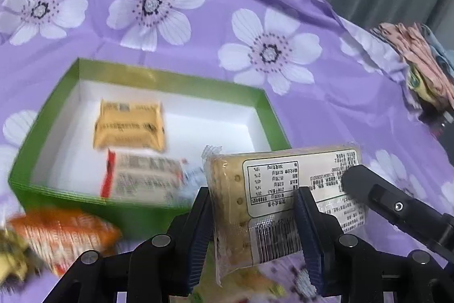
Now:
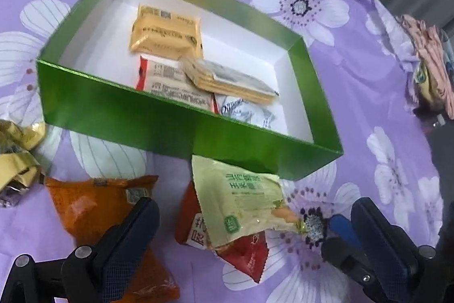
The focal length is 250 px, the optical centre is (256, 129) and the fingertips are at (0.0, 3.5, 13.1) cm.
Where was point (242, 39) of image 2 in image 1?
[207, 109]
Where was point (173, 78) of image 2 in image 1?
[138, 167]
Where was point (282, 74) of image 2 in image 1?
[254, 132]
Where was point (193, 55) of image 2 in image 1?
[154, 142]
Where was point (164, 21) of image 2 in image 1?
[123, 115]
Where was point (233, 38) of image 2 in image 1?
[198, 111]
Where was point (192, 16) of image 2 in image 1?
[152, 100]
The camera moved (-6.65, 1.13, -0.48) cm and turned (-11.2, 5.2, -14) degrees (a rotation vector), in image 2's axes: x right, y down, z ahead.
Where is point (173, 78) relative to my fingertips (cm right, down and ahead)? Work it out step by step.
In image 1: (138, 167)
Lens distortion: too large to triangulate
Estimated depth ≈ 23.7 cm
Right of the camera ≈ -8.2 cm
Down from the camera ≈ -5.0 cm
Offset = (right, down, depth) - fingertips = (-8.2, -5.0, 23.7) - (0.0, 3.5, 13.1) = (-8.2, -8.5, 10.6) cm
Between the fingers? no
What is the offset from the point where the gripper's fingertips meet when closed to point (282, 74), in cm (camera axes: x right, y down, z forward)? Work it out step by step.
In image 1: (254, 132)
Lens distortion: small
Without the rotation = (254, 132) rotated by (11.2, -5.2, 14) degrees = (237, 80)
Disparity in x = 237 - 282 = -45 px
Pixels from centre = 237 - 256 = -19 px
Depth = (focal length · move right - pixels from centre · move ahead) / disparity = (250 · (-6.65) - (-19) · (-0.48)) / (-45) = (-1662.5 - 9.12) / (-45) = -1671.62 / (-45) = 37.1 cm
Right of the camera = (x - centre x) · depth / focal length = (282 - 256) · 37.1 / 250 = 3.9 cm
Down from the camera = (y - centre y) · depth / focal length = (74 - 129) · 37.1 / 250 = -8.2 cm
Offset = (right, down, depth) - fingertips = (3.9, -8.2, 37.1) - (0.0, 3.5, 13.1) = (3.9, -11.7, 24.0) cm
Between the fingers? no
